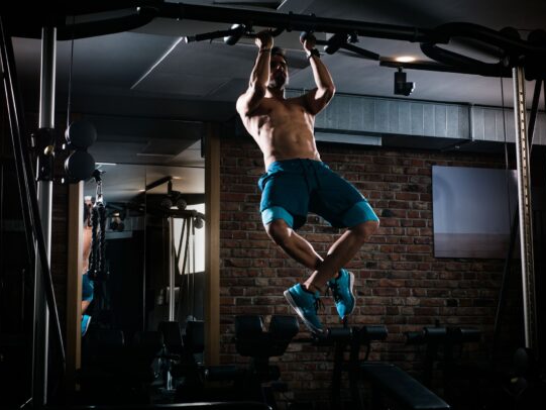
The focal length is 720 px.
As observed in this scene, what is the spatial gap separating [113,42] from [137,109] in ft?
5.72

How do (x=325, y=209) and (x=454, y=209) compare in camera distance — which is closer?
(x=325, y=209)

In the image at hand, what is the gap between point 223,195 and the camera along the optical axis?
7176 mm

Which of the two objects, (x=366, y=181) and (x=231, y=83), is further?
(x=366, y=181)

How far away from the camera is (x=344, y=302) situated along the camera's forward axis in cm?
380

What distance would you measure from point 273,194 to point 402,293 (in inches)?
174

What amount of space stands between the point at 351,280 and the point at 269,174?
2.42 ft

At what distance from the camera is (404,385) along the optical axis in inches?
181

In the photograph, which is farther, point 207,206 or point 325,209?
point 207,206

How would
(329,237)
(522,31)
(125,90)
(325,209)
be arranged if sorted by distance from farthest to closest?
(329,237) → (125,90) → (522,31) → (325,209)

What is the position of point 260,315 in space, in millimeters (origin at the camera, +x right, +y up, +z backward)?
(-120, -1093, -7097)

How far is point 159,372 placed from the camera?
780 centimetres

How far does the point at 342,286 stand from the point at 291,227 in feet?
1.52

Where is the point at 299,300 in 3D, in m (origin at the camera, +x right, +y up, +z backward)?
(0.14, -0.49, -3.71)

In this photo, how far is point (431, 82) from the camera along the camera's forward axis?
6.62 metres

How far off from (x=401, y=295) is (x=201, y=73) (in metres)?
3.42

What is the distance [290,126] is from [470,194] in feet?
15.7

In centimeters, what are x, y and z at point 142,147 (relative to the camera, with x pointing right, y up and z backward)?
(-137, 60, -753)

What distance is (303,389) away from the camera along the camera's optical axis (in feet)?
23.5

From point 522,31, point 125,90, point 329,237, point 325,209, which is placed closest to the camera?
point 325,209

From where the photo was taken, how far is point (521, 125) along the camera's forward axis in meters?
4.23

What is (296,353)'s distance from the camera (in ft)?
23.6

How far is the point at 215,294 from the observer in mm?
7023
